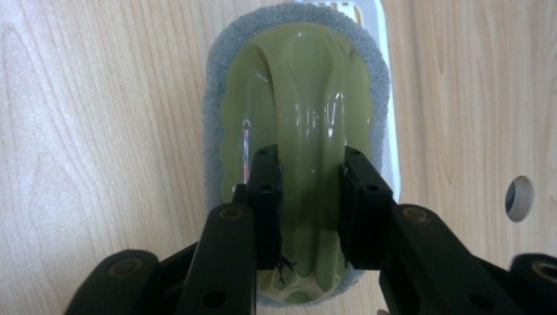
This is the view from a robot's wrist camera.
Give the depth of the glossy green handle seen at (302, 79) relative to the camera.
The distance from the camera to the glossy green handle seen at (302, 79) is 3.5 in.
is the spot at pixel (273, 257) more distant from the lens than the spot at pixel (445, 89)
no
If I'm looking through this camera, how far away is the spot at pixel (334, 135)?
The range from the camera to the spot at pixel (334, 135) is 3.5 in.
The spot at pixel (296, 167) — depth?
From where the picture was taken, the spot at pixel (296, 167) is about 3.4 in away.
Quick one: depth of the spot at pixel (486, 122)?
The distance between the camera and the spot at pixel (486, 122) comes out to 10.7 in.
